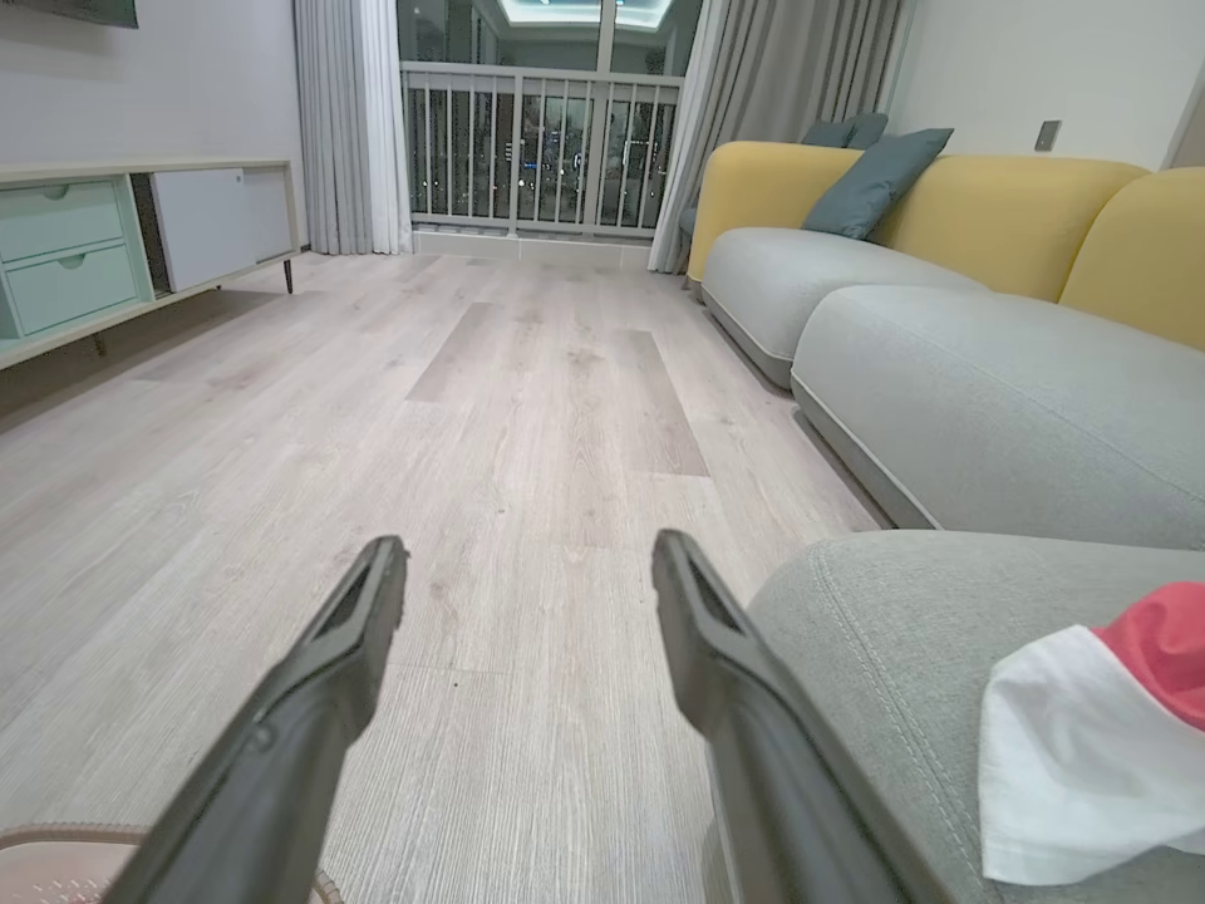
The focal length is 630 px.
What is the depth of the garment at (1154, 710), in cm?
23.9
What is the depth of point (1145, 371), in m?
0.86
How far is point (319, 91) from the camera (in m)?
3.22
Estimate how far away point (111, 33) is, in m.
1.88
